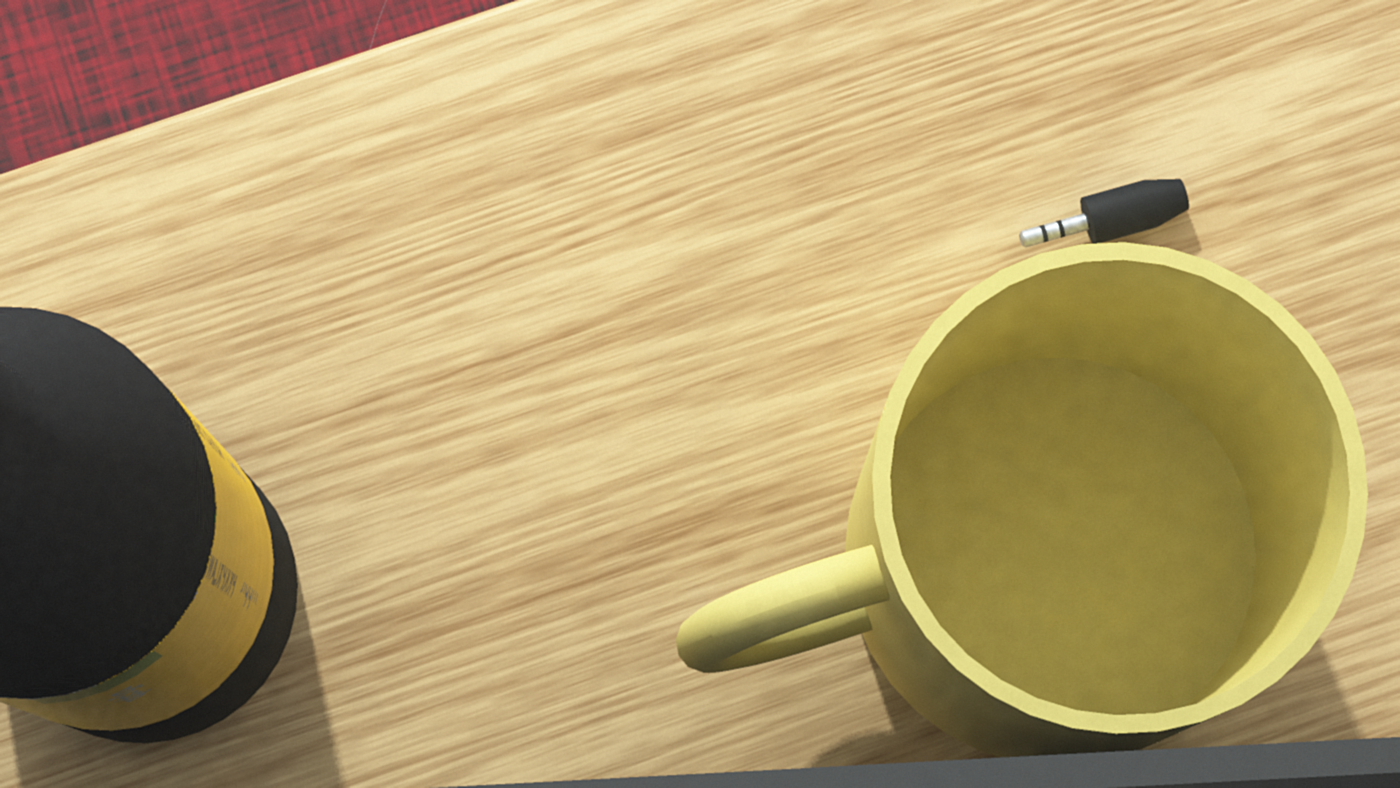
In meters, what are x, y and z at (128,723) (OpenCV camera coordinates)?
(-0.103, 0.059, 0.600)

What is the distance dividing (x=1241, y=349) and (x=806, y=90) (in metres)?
0.121

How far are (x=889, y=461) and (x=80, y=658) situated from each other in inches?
5.48

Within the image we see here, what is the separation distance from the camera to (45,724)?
0.650 m

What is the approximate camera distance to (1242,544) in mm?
653

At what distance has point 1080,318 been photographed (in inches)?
24.32

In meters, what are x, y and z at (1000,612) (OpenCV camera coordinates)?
(0.059, 0.043, 0.650)

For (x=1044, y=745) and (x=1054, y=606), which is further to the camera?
(x=1054, y=606)

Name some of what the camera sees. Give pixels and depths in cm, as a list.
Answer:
- plug (1117, 212): 65.8 cm

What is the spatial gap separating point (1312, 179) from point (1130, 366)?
5.6 cm

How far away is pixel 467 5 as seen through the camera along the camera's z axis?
1.515 meters

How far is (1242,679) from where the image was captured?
0.570m

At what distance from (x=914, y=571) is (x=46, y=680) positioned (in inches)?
7.83

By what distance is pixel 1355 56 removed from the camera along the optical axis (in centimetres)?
67.3

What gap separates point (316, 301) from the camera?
66.4cm

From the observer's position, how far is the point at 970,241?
667 millimetres

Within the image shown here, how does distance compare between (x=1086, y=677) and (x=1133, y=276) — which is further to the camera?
(x=1086, y=677)

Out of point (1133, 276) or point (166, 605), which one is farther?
point (1133, 276)
